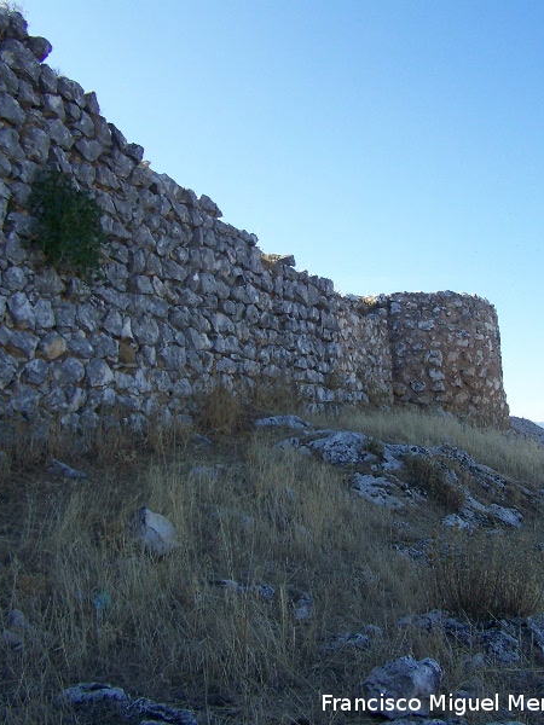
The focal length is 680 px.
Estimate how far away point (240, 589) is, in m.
4.281
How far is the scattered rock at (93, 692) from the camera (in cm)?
304.7
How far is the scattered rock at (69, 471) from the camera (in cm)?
608.6
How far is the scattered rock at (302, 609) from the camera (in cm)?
418.8
